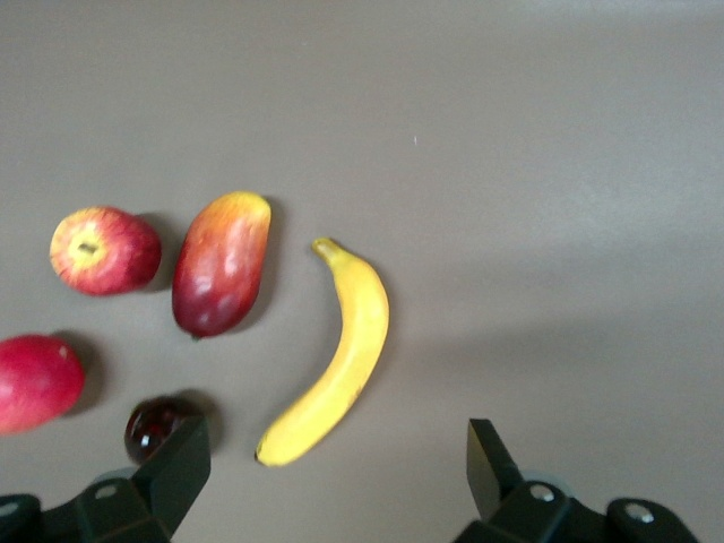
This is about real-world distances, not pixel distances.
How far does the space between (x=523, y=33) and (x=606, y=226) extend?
180 mm

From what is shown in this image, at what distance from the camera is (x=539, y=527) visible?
9.2 cm

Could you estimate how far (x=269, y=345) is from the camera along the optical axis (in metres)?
0.379

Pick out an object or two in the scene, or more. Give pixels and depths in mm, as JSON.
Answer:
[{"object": "small dark fruit", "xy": [154, 425], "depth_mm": 331}, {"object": "apple", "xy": [104, 248], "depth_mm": 319}, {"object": "banana", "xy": [339, 352], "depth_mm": 344}]

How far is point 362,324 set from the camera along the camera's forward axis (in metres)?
0.339

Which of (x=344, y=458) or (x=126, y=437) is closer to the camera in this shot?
(x=126, y=437)

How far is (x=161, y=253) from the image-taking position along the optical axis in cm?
36.3

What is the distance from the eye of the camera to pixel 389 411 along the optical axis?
37.6 centimetres

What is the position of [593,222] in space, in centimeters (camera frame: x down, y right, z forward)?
(-4.6, 19.4, 37.1)

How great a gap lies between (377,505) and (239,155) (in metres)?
0.325

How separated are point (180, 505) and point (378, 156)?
0.308m

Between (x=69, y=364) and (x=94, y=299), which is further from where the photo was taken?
(x=94, y=299)

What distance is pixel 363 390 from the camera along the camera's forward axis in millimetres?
376

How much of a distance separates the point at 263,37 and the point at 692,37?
0.366m

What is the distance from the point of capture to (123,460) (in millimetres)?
382

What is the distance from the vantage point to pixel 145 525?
0.085 meters

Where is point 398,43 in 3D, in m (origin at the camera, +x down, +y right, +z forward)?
(-0.200, 0.029, 0.375)
